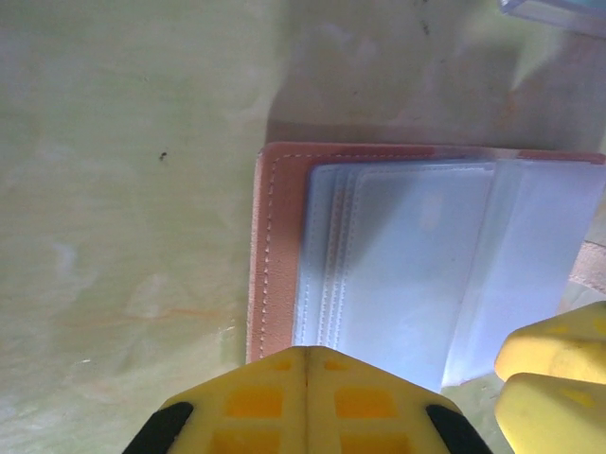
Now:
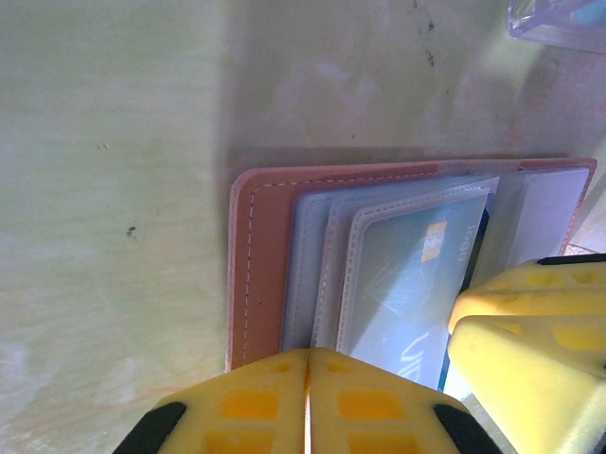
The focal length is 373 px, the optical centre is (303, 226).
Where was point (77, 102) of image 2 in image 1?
[126, 39]
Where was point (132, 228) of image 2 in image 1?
[164, 154]
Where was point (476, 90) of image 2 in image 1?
[470, 61]
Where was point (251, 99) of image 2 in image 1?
[266, 50]
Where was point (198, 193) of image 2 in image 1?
[220, 129]
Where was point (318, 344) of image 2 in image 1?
moved
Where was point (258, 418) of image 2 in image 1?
on the gripper
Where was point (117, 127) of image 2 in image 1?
[156, 63]
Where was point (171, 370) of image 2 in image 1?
[191, 293]
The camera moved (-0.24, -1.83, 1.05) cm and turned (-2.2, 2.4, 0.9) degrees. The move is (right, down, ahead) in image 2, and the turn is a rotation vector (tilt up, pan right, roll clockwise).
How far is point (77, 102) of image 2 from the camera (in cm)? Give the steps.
Same point in image 1: (126, 39)
Lens distortion: small
Without the rotation = (126, 39) rotated by (2.2, -2.4, -0.9) degrees = (99, 19)
Disparity in y = 19 - 102 = -83 px
Pixels from centre = 19 - 226 = -207 px
Depth = (focal length * move down - pixels from centre * move ahead) / disparity = (373 * (-1.83) - (-207) * 1.05) / (-83) = (-682.59 - (-217.35)) / (-83) = -465.24 / (-83) = 5.6 cm
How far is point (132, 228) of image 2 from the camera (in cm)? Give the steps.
Same point in image 1: (164, 154)
Lens distortion: small
Without the rotation = (164, 154) rotated by (2.2, -2.4, -0.9) degrees = (143, 140)
Disparity in y = 140 - 228 = -88 px
Pixels from centre = 140 - 226 = -86 px
Depth = (focal length * move down - pixels from centre * move ahead) / disparity = (373 * (-1.83) - (-86) * 1.05) / (-88) = (-682.59 - (-90.3)) / (-88) = -592.29 / (-88) = 6.7 cm
